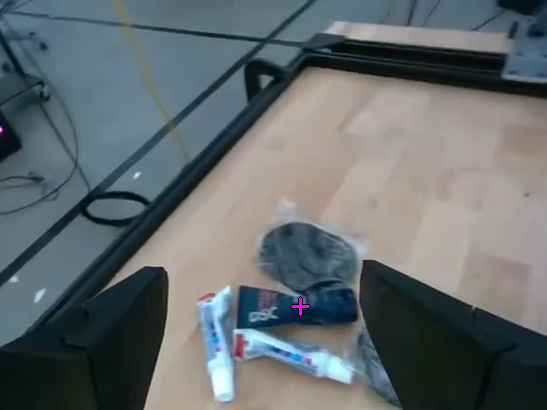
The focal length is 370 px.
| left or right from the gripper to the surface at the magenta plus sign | Right |
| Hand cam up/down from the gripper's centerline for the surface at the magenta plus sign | Down |
